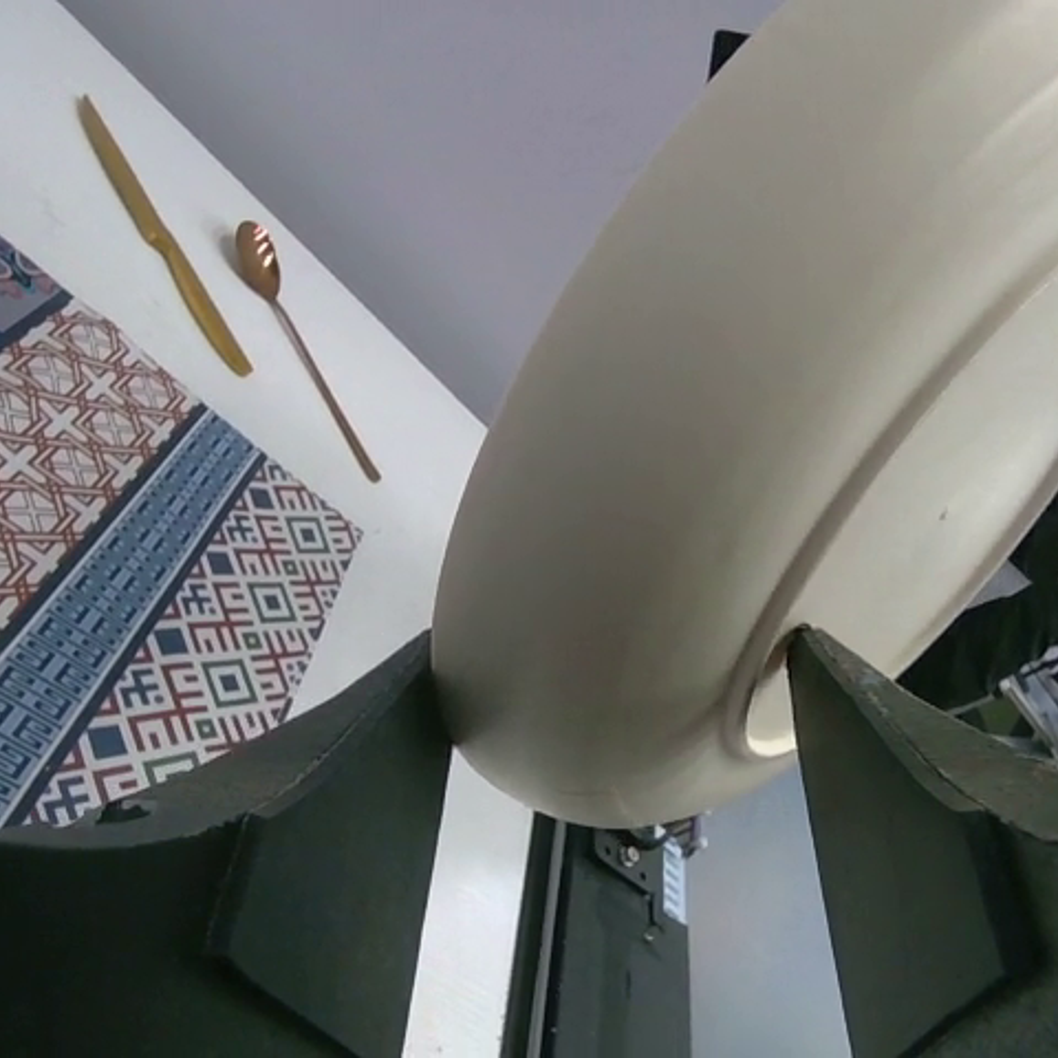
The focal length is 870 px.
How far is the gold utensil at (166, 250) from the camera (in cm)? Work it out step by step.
Actual span ≈ 20.8 cm
Opposite edges: (79, 107), (243, 376)
Apparent span = √((243 - 79)² + (376 - 107)²) = 315 px
Depth = focal length · actual span / apparent span = 870 · 20.8 / 315 = 57.4 cm
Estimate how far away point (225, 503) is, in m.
0.50
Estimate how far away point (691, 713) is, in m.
0.12
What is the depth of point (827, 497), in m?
0.10
